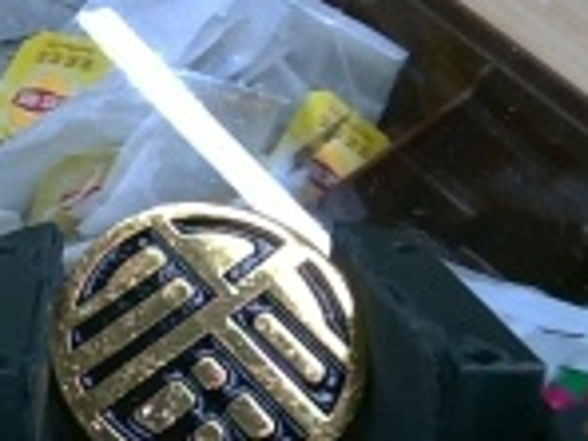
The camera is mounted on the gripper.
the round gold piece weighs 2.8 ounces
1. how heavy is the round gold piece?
2.8 ounces
2. what is distance of point (x=248, y=295) to the camera
9.4 cm from the camera.
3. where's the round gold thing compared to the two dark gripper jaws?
between them
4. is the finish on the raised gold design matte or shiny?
shiny
5. Report the depth value at the round gold-and-black knob located at (x=204, y=351).
8.9 cm, roughly.
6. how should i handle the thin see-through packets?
gently, so they don't tear
7. Compared with point (x=200, y=89), is point (x=45, y=319) farther from the camera?
Nope
